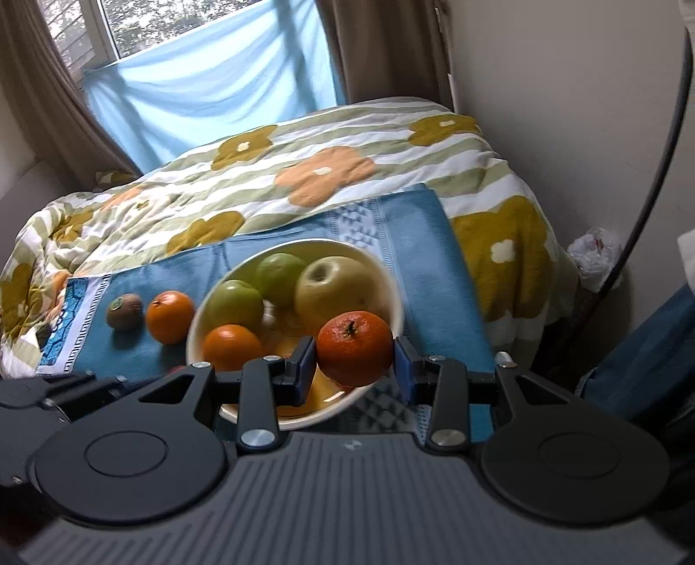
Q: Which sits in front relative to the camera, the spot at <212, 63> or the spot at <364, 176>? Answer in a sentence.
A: The spot at <364, 176> is nearer the lens.
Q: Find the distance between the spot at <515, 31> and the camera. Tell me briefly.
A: Close to 65.8 centimetres.
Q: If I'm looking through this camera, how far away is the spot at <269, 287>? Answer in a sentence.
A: It's roughly 30.2 centimetres from the lens.
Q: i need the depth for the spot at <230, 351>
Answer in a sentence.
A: I'd say 23.9 centimetres.
